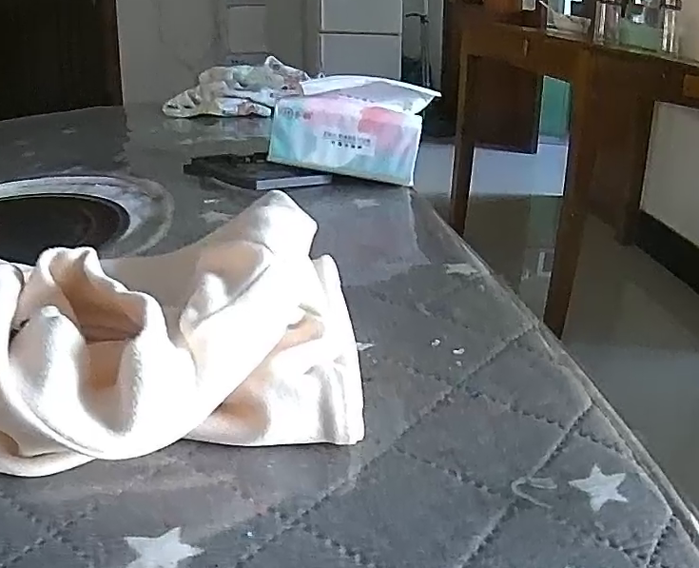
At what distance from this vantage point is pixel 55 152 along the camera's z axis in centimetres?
73.4

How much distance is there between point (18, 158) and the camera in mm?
720

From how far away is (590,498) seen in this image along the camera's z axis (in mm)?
237

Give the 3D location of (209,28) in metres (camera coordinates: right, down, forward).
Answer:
(-0.807, -1.634, 4.181)

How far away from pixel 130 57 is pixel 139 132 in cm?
375.5

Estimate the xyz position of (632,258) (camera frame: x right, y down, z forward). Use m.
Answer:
(1.063, -0.138, 2.521)

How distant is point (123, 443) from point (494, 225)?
262.3 cm

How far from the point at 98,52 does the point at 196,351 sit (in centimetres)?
446.5

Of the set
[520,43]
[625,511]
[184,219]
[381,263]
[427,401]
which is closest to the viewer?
[625,511]

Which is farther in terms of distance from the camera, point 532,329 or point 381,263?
point 381,263

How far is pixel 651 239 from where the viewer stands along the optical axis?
254.5 centimetres

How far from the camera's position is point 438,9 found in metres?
4.33

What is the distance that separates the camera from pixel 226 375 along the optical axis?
235 millimetres

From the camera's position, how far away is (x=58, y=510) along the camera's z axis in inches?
8.39

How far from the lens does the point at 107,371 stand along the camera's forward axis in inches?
8.49

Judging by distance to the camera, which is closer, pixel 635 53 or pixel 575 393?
pixel 575 393

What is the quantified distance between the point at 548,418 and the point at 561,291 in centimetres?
161.8
